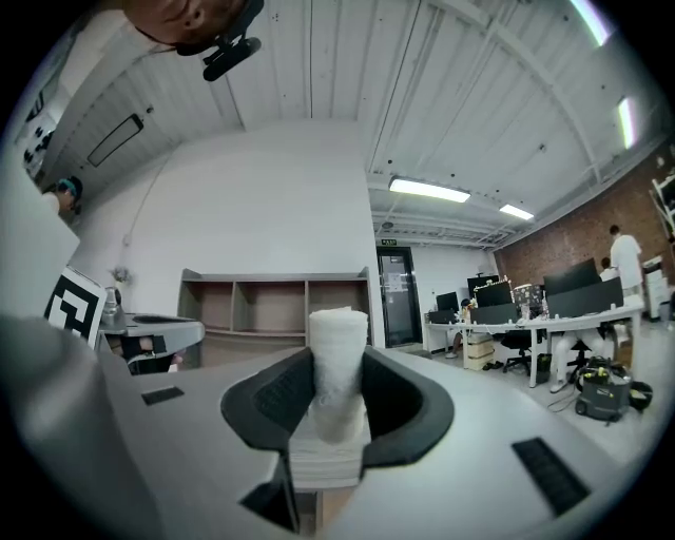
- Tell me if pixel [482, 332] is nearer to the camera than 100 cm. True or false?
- false
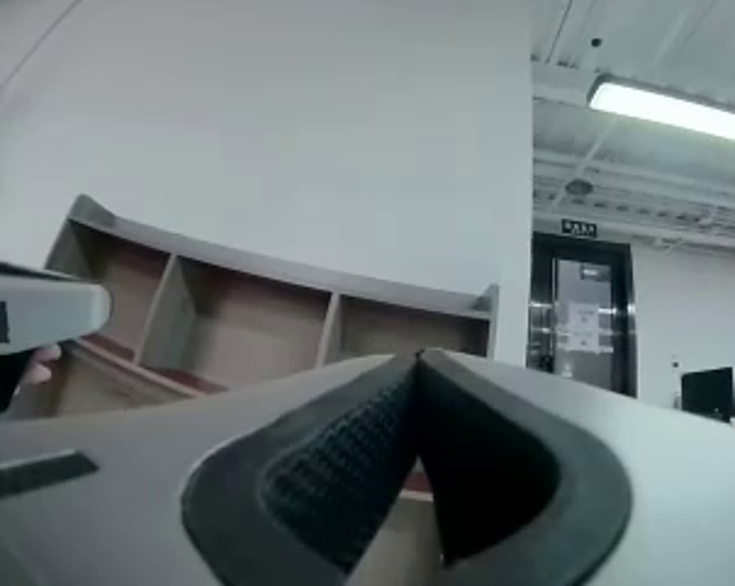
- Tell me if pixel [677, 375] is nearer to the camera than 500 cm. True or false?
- true
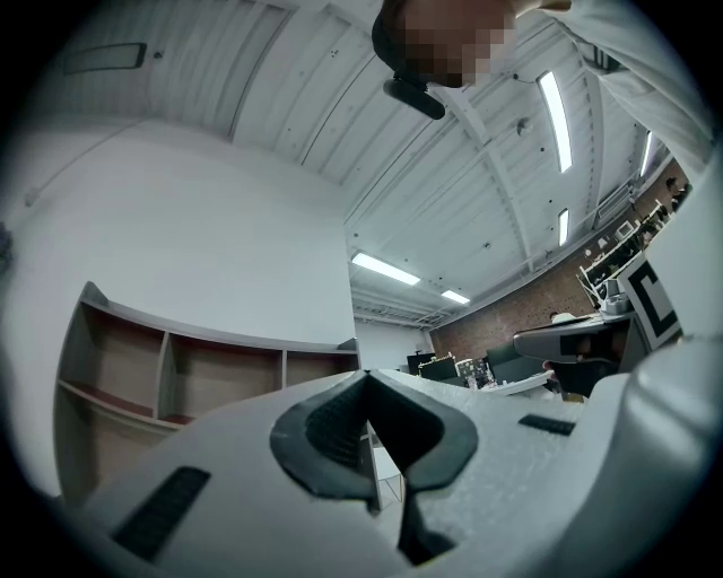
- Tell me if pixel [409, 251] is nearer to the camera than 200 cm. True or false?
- false
